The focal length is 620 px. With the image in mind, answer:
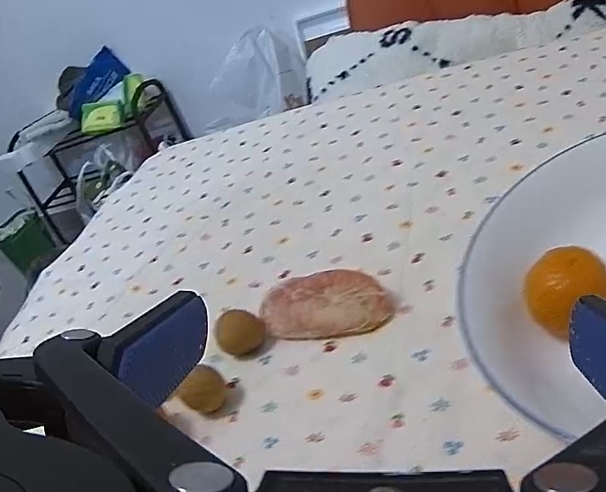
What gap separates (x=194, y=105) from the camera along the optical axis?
2.026 m

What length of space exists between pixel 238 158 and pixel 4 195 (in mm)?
2285

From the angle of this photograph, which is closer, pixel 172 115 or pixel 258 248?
pixel 258 248

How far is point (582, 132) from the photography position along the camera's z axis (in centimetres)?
37.9

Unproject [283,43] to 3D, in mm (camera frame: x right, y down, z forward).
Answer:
(-61, -564, 1682)

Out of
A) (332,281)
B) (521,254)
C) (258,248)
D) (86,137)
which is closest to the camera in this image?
(521,254)

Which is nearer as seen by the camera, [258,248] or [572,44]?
[258,248]

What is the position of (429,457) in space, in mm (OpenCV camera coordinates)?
(50, 89, 245)

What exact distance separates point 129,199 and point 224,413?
33.2 cm

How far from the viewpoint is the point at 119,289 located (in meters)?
0.457

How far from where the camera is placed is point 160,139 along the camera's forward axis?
1.989 meters

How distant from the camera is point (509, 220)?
288 millimetres

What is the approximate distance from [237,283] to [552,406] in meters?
0.236

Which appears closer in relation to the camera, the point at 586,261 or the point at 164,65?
the point at 586,261

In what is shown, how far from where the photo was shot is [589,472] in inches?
2.29

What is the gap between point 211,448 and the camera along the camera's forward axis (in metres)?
0.298

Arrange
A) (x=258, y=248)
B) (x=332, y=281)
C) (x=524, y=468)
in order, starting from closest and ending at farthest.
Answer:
1. (x=524, y=468)
2. (x=332, y=281)
3. (x=258, y=248)

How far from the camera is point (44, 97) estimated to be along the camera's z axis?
6.986ft

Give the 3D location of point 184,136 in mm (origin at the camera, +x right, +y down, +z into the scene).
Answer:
(-407, -363, 2075)

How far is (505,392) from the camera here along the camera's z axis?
0.208 metres

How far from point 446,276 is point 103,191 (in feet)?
5.499

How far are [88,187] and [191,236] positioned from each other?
1568 mm

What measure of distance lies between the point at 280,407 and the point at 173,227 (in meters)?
0.243
